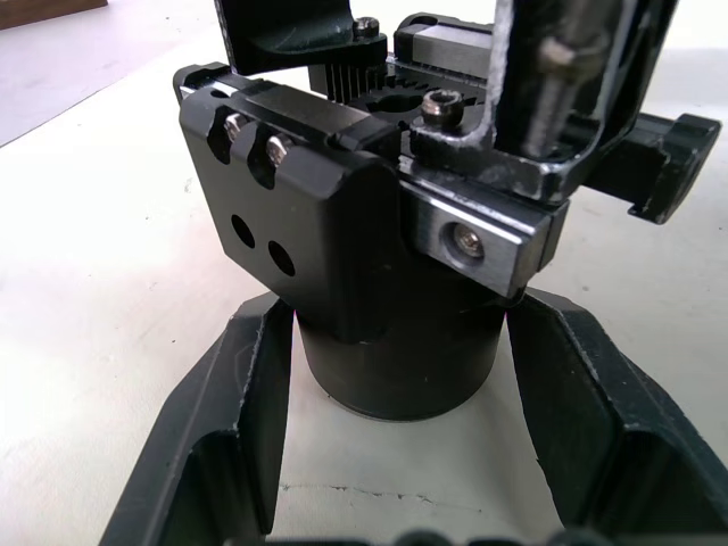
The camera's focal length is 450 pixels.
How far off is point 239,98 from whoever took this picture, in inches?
Approx. 2.7 in.
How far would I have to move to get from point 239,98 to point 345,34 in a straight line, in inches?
Approx. 1.2 in.
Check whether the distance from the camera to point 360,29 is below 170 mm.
Yes.
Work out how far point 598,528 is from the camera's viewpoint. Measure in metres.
Approx. 0.065 m.
